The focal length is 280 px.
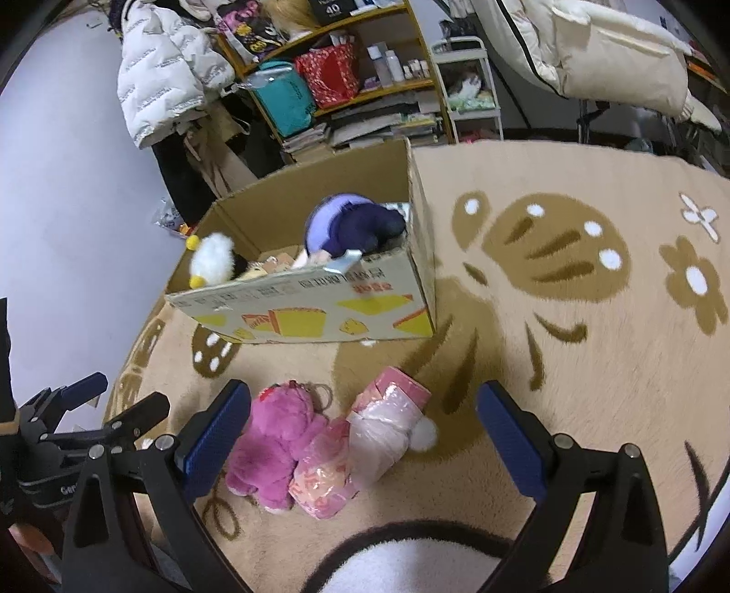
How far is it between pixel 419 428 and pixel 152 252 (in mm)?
1369

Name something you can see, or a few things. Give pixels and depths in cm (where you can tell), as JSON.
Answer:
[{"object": "white puffer jacket", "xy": [154, 73]}, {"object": "box", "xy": [319, 310], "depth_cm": 21.2}]

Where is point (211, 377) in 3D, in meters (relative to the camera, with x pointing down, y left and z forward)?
(0.091, 0.186, 0.298)

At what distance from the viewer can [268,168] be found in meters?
1.15

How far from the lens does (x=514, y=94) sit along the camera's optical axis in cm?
85.1

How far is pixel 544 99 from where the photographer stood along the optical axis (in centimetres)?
81.6

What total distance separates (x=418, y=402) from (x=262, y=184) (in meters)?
0.27

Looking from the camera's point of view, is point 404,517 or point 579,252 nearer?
point 404,517

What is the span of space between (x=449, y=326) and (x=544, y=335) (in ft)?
0.27

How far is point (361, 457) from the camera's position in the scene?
180 millimetres

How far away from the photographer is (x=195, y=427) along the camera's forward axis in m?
0.07

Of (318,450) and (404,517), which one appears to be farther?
(318,450)

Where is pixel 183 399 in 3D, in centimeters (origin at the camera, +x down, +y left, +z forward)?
(12.5, 23.2, 29.2)

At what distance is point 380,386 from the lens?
8.26 inches

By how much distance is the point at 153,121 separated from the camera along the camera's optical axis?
1.858ft

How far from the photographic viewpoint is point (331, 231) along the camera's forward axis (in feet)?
0.58

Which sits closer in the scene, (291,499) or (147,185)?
(291,499)

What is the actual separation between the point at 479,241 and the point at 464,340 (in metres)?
0.11
